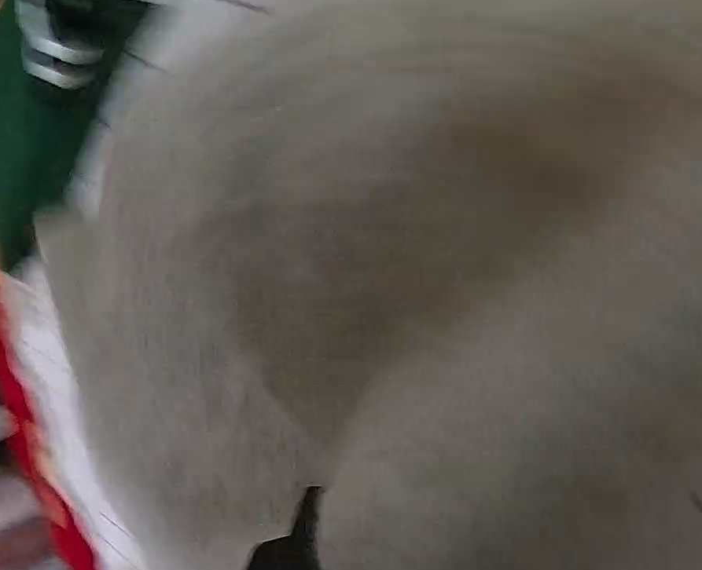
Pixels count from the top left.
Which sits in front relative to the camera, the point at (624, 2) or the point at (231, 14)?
the point at (624, 2)
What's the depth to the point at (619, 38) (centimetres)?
about 12.2 cm
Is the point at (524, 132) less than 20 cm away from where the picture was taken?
yes
